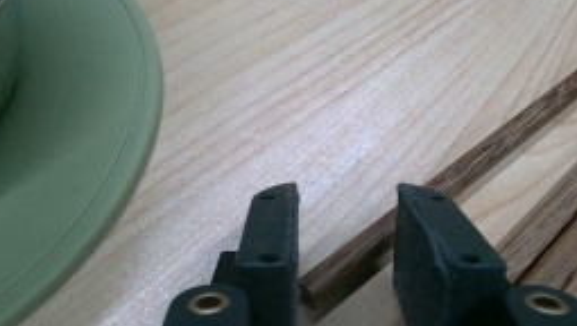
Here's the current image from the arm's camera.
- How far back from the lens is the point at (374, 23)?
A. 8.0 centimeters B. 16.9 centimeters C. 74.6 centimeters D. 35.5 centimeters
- B
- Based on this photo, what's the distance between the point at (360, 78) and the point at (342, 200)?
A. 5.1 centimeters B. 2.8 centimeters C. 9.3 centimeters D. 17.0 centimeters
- A
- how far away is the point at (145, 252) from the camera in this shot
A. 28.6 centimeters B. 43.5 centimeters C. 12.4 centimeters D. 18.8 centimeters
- C
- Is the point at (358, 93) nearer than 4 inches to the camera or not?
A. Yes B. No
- B
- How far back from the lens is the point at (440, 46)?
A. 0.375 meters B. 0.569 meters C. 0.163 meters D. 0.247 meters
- C
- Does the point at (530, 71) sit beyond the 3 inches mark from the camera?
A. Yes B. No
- A
